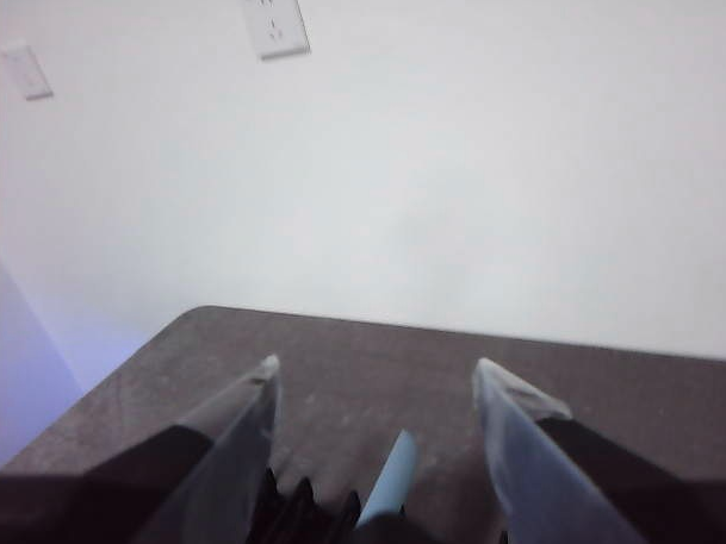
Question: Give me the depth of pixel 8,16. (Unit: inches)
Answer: Approx. 36.3 in.

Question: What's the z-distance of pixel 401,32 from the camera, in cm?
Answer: Approx. 67.0 cm.

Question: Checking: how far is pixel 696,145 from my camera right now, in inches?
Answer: Approx. 23.5 in.

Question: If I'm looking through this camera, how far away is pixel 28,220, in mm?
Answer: Approx. 1236 mm.

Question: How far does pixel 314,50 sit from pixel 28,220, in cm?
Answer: Approx. 87.1 cm.

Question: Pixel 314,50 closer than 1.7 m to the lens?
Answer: Yep.

